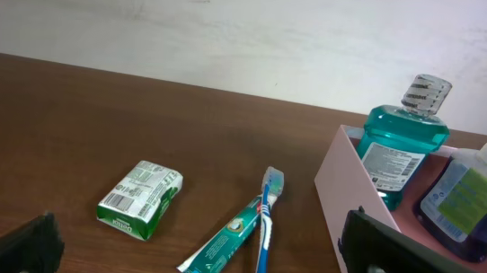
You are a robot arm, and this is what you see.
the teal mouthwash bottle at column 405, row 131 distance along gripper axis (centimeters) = 20.1
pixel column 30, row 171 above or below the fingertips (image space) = above
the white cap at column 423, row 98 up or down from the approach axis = down
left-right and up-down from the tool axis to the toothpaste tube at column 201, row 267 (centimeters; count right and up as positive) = -0.1, -15.4
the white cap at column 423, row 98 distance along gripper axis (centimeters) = 19.9
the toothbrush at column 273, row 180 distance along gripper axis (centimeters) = 20.8
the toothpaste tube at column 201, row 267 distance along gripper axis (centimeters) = 10.5
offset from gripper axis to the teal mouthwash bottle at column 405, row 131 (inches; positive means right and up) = 8.4, -2.7
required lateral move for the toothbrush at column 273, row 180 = right
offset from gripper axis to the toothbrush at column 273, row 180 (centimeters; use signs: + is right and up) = 8.2, -13.8
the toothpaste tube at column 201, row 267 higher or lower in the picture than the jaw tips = lower
